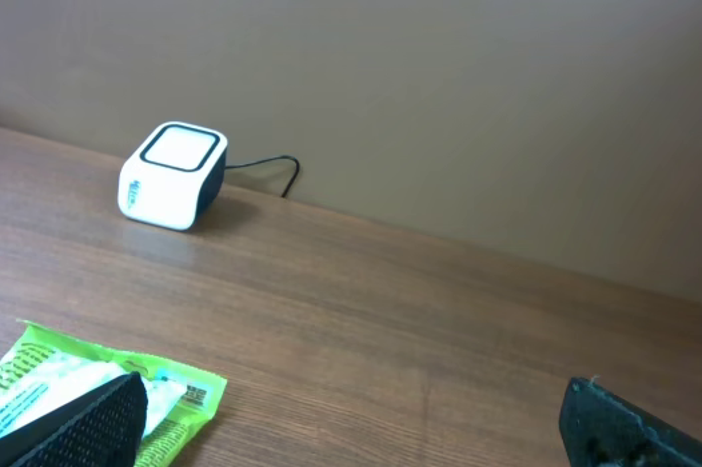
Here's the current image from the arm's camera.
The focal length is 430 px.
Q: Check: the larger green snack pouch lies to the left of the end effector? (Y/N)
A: Y.
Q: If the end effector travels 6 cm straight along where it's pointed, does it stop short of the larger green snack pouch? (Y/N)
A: Y.
